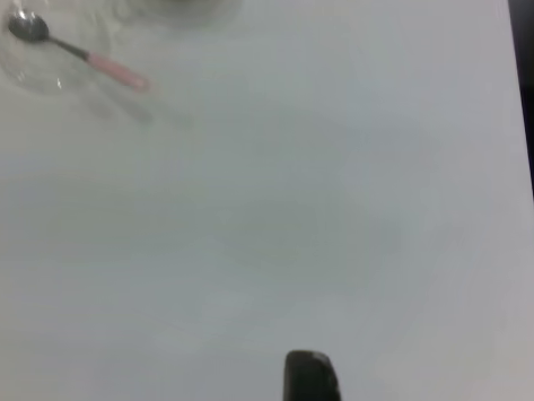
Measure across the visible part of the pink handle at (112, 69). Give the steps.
Actual size ~ 5.4 cm
Endpoints: (88, 57), (148, 87)
Size in the image = sqrt((148 - 88)**2 + (87 - 57)**2) = 67 px
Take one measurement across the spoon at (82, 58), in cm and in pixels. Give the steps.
Actual size ~ 11.4 cm
Endpoints: (9, 15), (130, 87)
Size in the image = sqrt((130 - 9)**2 + (87 - 15)**2) = 141 px
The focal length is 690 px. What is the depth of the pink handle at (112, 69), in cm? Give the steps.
Distance from the camera = focal length * actual size / size in the image = 690 * 5.4 / 67 = 55.6 cm
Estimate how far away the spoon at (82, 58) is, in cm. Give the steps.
Distance from the camera = focal length * actual size / size in the image = 690 * 11.4 / 141 = 55.8 cm
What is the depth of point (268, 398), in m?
0.442
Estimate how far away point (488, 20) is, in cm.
57.4
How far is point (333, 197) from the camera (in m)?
0.502
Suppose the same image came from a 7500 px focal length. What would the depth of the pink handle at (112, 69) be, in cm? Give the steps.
Distance from the camera = focal length * actual size / size in the image = 7500 * 5.4 / 67 = 604.5 cm
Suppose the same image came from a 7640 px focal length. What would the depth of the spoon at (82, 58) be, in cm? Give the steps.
Distance from the camera = focal length * actual size / size in the image = 7640 * 11.4 / 141 = 617.7 cm
